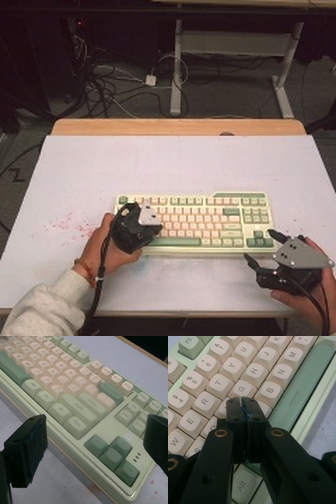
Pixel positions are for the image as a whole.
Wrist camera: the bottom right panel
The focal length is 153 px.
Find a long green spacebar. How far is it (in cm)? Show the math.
Pixel: (302, 388)
Opposite edges: (293, 379), (312, 391)
Span in pixels = √((312 - 293)² + (391 - 379)²) = 22 px
Physical span ≈ 1.7 cm
Depth = focal length · physical span / span in pixels = 153 · 1.7 / 22 = 11.8 cm
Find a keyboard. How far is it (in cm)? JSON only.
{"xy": [199, 392], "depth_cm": 12.3}
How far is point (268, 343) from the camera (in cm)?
13.0
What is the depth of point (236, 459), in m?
0.09
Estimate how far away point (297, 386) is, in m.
0.11
